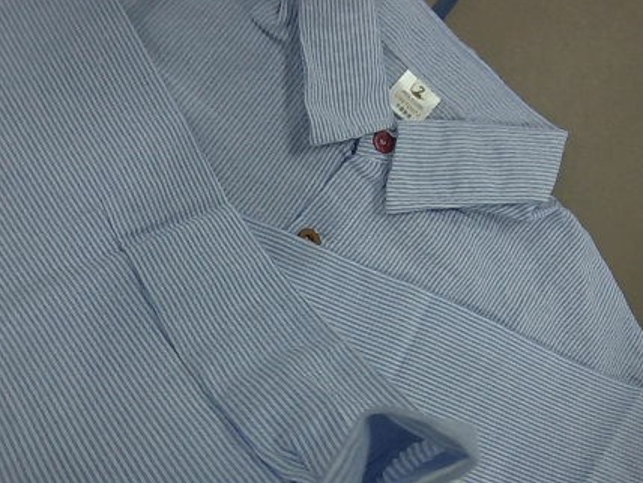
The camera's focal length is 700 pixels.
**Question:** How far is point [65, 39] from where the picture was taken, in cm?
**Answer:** 35.1 centimetres

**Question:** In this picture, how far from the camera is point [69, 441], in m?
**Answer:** 0.319 metres

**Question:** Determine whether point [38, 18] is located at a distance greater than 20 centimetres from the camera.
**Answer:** Yes

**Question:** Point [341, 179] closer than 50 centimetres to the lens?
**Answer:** Yes

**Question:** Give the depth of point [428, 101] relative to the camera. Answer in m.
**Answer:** 0.401 metres

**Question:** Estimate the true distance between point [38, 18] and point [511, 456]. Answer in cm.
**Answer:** 33.9 centimetres

